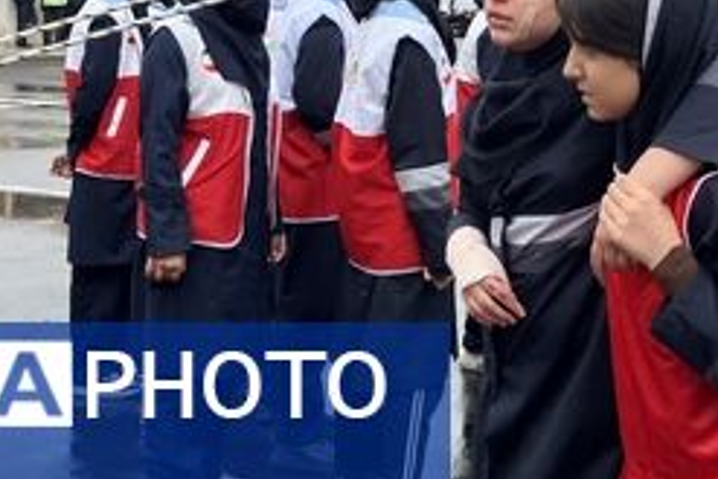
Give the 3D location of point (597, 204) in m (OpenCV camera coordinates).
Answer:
(0.43, -0.06, 2.58)

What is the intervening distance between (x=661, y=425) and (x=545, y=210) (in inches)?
20.0

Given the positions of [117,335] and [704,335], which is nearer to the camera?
[704,335]

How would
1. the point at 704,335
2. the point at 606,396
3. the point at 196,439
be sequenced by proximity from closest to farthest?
the point at 704,335 → the point at 606,396 → the point at 196,439

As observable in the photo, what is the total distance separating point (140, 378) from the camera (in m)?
5.55

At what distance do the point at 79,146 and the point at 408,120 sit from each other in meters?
2.00

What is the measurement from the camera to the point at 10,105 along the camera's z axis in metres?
17.8

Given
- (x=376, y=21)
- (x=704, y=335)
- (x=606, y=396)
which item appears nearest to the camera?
(x=704, y=335)

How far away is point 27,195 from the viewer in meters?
10.8

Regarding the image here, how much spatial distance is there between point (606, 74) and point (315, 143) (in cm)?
249

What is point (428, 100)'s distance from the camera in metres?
3.91

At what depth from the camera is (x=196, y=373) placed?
4825 mm

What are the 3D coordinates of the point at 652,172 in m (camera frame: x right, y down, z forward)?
(0.43, -0.10, 2.09)

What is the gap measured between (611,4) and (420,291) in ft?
6.78

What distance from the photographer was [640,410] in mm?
2286

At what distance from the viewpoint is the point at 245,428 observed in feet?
16.6

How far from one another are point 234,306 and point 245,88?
0.69m

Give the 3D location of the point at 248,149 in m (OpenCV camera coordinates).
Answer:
(-0.35, -0.29, 4.58)

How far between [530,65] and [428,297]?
1531mm

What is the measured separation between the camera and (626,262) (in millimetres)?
2112

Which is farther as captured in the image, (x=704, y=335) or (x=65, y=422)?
(x=65, y=422)

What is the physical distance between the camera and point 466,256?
8.60 feet

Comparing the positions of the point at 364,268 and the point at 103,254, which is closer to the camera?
the point at 364,268
